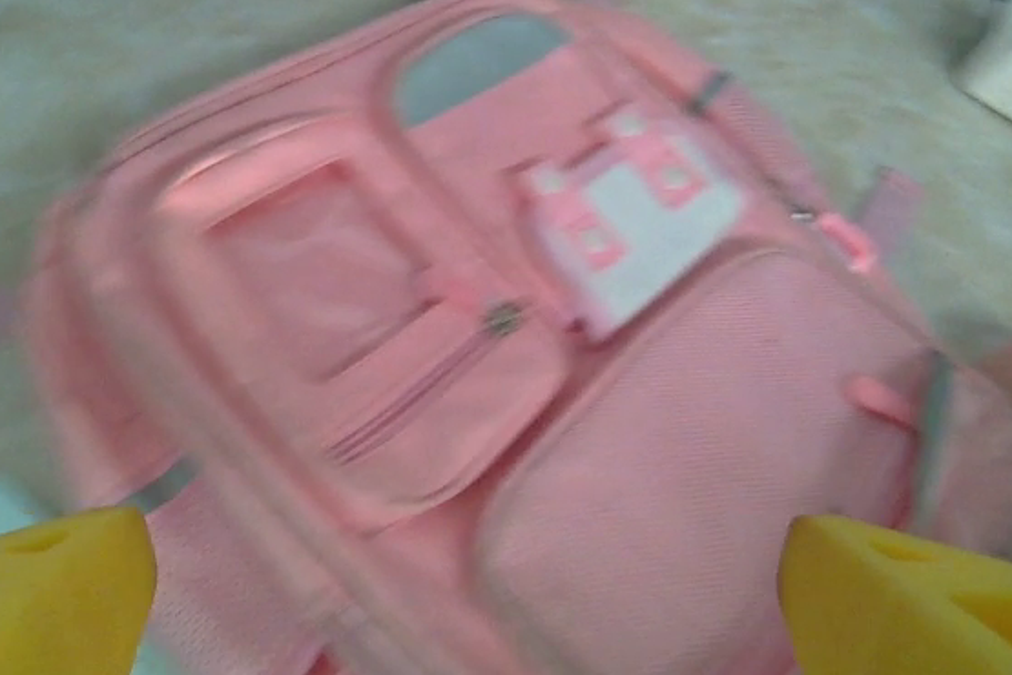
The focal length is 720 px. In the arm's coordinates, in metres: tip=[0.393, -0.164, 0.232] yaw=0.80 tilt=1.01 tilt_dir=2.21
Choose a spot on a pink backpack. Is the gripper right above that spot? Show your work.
Pink backpack: at (491, 300)
Where the gripper would land: (336, 643)
Gap right in the picture ≈ 0.050 m
Gap up in the picture ≈ 0.131 m
Picture right, in the arm's axes = (cos(yaw), sin(yaw)) = (cos(0.80), sin(0.80)) = (0.697, 0.717)
Picture up, in the arm's axes = (-sin(yaw), cos(yaw)) = (-0.717, 0.697)
Move = gap right · picture right + gap up · picture up = 0.050 · (0.697, 0.717) + 0.131 · (-0.717, 0.697) = (-0.059, 0.127) m
New position = tip + move = (0.393, -0.164) + (-0.059, 0.127) = (0.334, -0.037) m
Distance to move = √((-0.059)² + 0.127²) = 0.140 m
Lined up (within 0.02 m)? 0.140 ≥ 0.02, so no
